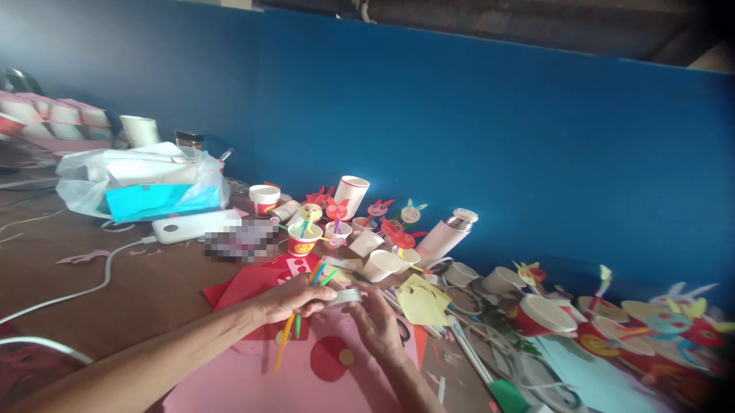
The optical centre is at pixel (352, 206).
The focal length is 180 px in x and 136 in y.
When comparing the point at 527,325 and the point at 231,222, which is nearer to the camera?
the point at 527,325

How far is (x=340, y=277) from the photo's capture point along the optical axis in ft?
1.308

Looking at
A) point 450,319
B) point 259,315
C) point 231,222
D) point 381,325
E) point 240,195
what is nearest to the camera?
point 259,315

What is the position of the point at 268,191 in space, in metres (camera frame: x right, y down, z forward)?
(-0.224, -0.053, 0.481)

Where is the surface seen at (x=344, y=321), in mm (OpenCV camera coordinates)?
(-14, 262, 308)

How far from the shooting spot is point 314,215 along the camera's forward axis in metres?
0.408

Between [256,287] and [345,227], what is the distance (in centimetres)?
25.1

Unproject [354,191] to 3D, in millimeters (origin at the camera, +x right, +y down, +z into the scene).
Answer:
(6, -49, 444)

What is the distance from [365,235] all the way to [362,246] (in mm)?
37

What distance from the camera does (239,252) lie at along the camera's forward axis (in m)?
0.401

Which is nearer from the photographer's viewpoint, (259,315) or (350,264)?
(259,315)

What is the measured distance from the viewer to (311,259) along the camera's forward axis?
42.8 cm

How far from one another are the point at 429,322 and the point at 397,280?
11.6 centimetres

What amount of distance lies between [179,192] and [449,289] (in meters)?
0.699

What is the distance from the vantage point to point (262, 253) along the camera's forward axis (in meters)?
0.425

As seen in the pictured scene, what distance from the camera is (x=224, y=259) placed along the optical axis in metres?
0.388

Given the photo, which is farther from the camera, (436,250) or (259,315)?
(436,250)

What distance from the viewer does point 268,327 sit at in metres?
0.272

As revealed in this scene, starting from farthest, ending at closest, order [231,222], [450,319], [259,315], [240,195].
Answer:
1. [240,195]
2. [231,222]
3. [450,319]
4. [259,315]

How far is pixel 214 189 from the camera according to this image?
1.485 ft

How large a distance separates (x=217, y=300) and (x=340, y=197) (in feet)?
1.112

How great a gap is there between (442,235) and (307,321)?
0.343m

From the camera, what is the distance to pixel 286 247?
444mm
